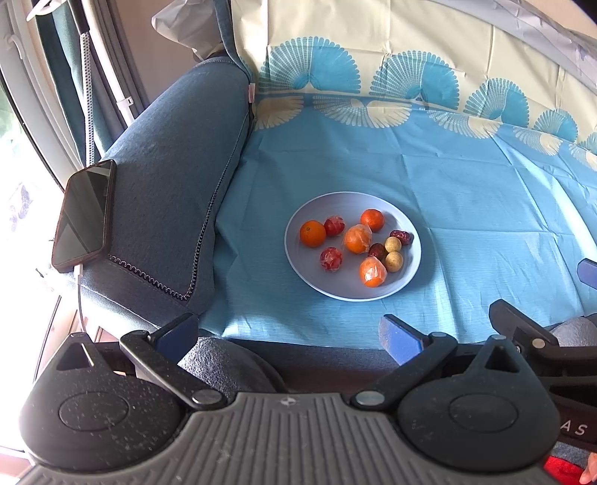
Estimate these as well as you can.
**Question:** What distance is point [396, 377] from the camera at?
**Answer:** About 0.068 meters

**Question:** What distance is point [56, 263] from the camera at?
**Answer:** About 0.207 meters

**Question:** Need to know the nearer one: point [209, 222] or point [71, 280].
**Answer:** Point [71, 280]

